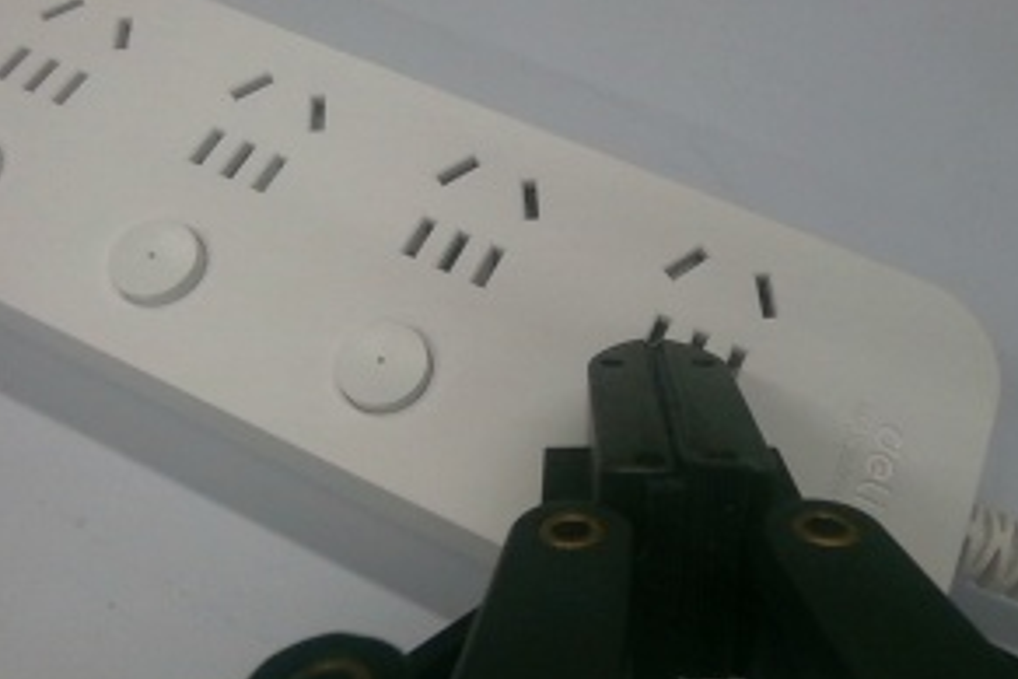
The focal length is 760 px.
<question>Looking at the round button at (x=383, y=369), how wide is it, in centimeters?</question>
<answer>1.4 cm</answer>
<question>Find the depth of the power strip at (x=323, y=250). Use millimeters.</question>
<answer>121 mm</answer>
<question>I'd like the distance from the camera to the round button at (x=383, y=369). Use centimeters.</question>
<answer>11.3 cm</answer>
